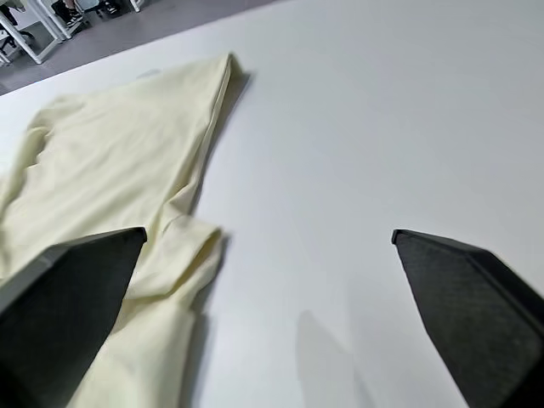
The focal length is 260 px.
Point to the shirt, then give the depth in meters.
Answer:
(110, 170), 0.273 meters

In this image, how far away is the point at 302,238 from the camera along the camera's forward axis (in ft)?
0.543

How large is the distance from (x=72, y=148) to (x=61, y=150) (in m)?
0.019

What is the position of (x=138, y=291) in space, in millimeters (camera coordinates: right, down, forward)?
(-89, 49, 173)

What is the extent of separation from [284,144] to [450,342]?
0.182 metres

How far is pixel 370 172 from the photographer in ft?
0.581

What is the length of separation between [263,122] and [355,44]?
0.133 metres

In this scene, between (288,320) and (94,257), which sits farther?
(288,320)

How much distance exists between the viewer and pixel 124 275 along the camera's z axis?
8.7cm

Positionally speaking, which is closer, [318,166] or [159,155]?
[318,166]

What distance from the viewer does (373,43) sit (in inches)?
10.17

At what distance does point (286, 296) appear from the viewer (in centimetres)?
14.9

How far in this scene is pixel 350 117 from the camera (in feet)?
0.692

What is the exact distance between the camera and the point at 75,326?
63 millimetres

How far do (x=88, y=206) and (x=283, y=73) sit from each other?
240 millimetres

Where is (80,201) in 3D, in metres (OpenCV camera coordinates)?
(-0.191, -0.017, 0.257)

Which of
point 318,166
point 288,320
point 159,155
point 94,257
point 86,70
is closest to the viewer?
point 94,257

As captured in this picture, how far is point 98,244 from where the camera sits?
73mm
